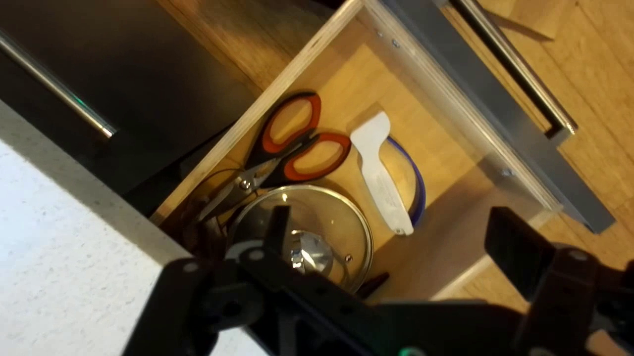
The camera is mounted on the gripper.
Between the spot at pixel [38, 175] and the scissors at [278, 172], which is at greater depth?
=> The scissors at [278, 172]
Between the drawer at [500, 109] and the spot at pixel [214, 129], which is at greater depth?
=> The spot at pixel [214, 129]
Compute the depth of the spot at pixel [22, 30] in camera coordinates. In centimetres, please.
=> About 38.6 centimetres
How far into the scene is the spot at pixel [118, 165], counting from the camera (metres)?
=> About 0.365 metres
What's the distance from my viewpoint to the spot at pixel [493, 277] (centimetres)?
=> About 132.6 centimetres
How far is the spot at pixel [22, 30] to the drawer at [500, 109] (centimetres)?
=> About 47.8 centimetres
